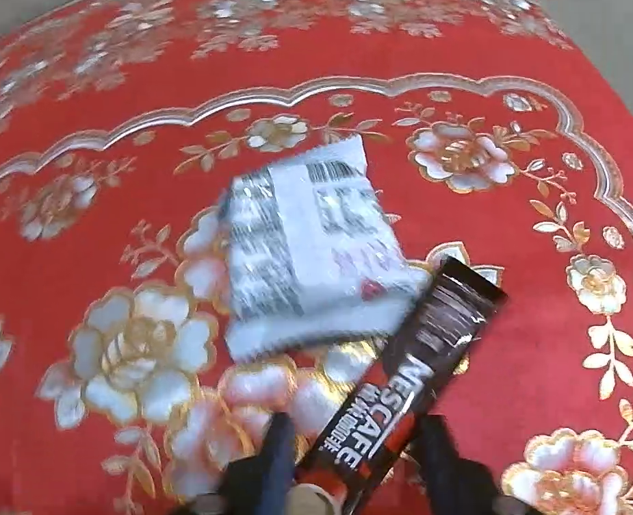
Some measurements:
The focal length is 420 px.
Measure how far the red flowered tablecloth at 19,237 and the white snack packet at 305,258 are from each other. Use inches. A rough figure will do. 6 in
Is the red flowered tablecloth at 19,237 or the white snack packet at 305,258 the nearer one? The white snack packet
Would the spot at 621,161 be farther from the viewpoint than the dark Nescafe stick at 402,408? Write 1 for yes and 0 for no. 1
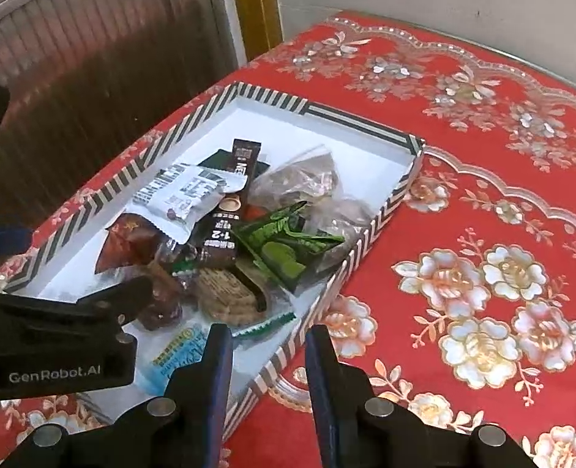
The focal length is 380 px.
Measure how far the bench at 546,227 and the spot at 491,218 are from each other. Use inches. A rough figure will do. 2 in
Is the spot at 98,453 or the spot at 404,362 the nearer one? The spot at 98,453
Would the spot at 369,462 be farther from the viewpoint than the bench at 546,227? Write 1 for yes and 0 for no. 0
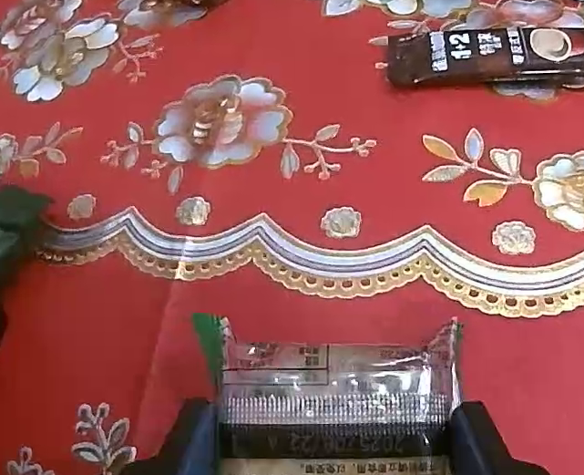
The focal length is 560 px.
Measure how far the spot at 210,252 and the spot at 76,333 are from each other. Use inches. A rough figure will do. 2 in
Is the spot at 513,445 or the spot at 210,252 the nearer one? The spot at 513,445
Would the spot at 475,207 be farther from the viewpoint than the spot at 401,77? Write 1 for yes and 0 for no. 0
